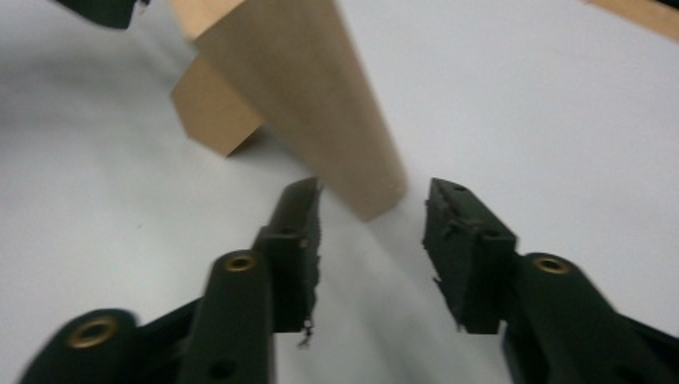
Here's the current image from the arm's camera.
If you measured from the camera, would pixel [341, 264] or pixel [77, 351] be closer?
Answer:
Pixel [77, 351]
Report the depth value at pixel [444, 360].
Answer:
About 5.3 inches
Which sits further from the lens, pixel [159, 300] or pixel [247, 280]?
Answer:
Pixel [159, 300]
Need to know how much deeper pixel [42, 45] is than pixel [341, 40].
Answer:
About 6.1 inches
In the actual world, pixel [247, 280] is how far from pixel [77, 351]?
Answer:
About 1.0 inches
